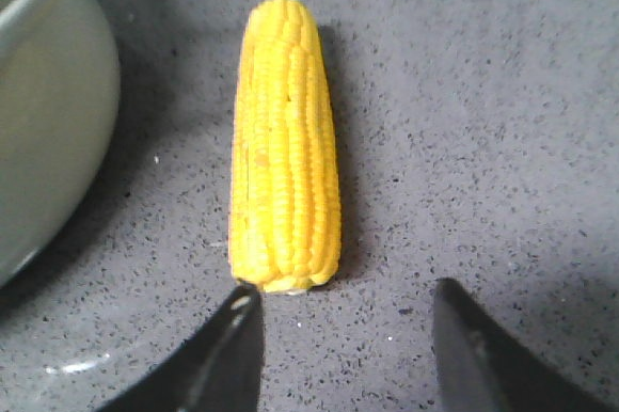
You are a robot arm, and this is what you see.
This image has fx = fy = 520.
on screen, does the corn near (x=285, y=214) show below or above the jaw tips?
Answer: Above.
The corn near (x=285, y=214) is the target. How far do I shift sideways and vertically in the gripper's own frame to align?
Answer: Left by 2.5 cm, then down by 2.2 cm.
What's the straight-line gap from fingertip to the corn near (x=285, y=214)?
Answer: 10.9 cm.
